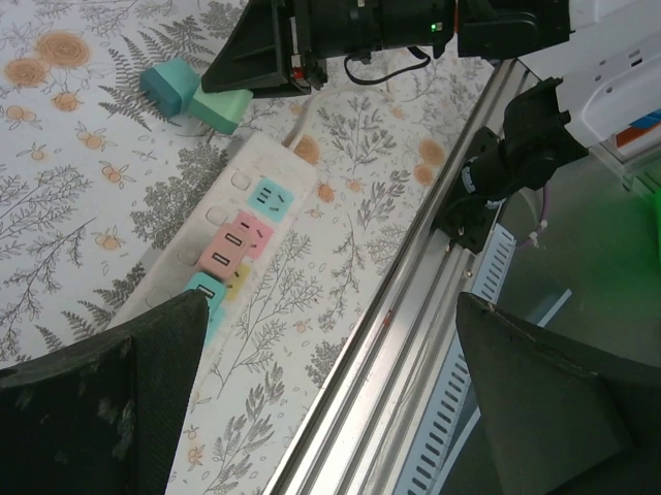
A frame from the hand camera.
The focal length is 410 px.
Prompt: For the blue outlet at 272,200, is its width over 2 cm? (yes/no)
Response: Yes

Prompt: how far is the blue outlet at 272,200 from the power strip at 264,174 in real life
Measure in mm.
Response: 26 mm

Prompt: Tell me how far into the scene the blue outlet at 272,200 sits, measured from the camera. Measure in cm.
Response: 36.7 cm

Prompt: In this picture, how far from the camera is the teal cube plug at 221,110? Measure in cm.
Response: 35.8 cm

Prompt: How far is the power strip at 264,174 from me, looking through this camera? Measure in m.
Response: 0.373 m

